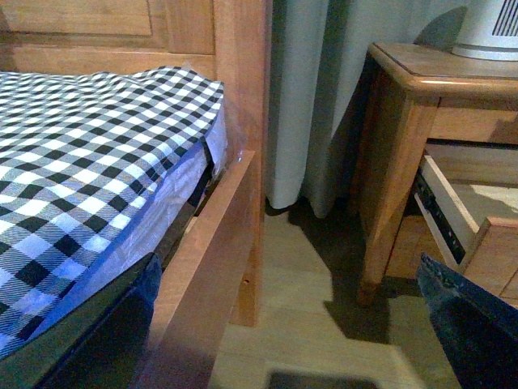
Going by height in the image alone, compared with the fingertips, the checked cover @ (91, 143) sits higher.
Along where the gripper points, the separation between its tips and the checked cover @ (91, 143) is 14 cm.
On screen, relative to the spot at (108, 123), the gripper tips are lower.
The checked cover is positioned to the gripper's left.
